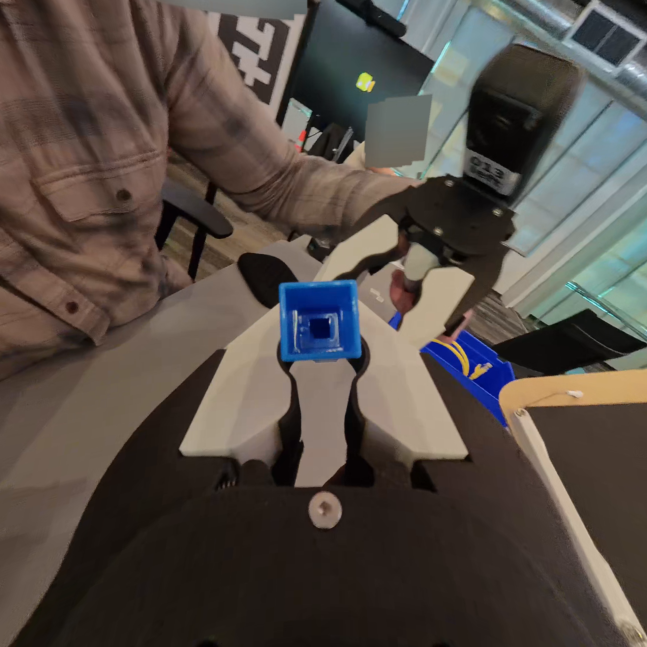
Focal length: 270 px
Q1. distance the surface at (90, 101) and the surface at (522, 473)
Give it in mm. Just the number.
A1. 354

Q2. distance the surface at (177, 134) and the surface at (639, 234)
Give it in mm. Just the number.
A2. 6042

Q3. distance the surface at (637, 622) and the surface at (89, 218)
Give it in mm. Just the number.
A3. 555

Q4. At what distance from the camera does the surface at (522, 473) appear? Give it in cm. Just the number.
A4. 6.0

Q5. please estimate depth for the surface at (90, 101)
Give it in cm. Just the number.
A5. 22.0

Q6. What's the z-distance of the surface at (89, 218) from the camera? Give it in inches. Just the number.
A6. 10.3

